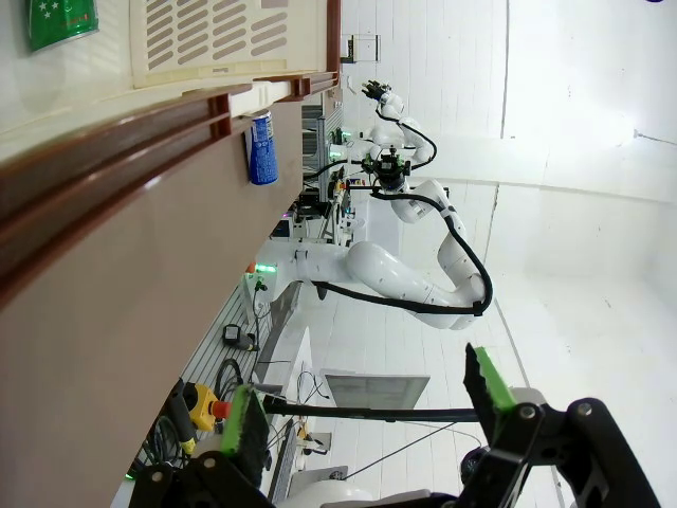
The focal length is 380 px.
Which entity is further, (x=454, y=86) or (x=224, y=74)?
(x=454, y=86)

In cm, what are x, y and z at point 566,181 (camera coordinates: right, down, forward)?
(229.6, -79.3, 324.4)

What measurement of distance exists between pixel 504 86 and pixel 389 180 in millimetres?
2592

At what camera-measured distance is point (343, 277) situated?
1006 millimetres

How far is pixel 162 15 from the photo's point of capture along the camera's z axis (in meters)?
0.300

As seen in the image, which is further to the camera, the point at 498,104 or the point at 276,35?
the point at 498,104

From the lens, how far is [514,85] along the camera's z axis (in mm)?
2936

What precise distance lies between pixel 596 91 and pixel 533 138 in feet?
2.723

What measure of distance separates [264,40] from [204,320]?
360 millimetres

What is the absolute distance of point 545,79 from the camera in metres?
2.839

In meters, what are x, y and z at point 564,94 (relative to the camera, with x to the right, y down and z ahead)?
(2.132, -1.543, 2.858)

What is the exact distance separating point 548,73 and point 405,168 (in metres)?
2.752

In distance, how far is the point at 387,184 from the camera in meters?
1.207

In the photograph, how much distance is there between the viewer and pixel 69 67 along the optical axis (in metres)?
0.235

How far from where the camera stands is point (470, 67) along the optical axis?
116.19 inches

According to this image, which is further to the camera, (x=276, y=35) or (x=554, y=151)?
(x=554, y=151)

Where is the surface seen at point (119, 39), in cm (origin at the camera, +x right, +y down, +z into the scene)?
(-21.0, -21.8, 29.1)

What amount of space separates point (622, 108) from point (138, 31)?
4052 millimetres

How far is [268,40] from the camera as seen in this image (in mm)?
312

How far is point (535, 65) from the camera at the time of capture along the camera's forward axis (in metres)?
2.795

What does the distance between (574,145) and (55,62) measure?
392.8 cm
